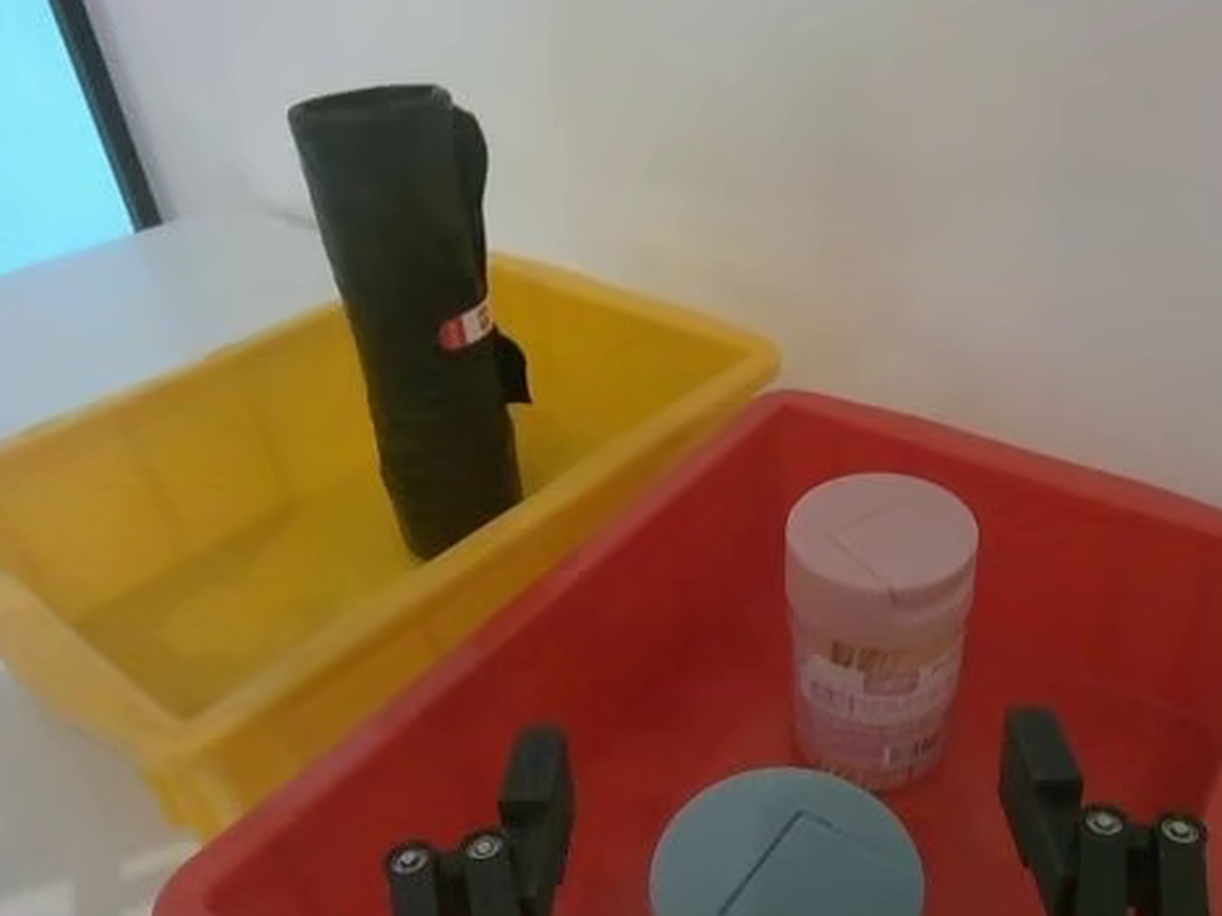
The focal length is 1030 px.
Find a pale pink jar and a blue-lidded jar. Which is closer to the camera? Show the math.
Pale pink jar: at (885, 621), depth: about 25.0 cm
Blue-lidded jar: at (783, 867), depth: about 18.4 cm
Depths: 18.4 < 25.0
Closer: blue-lidded jar
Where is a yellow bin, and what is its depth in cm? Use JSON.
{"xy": [223, 553], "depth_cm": 38.8}
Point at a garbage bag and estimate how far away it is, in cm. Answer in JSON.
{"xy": [414, 307], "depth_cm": 32.3}
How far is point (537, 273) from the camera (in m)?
0.429
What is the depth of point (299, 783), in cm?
22.0
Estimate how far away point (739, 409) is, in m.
0.359
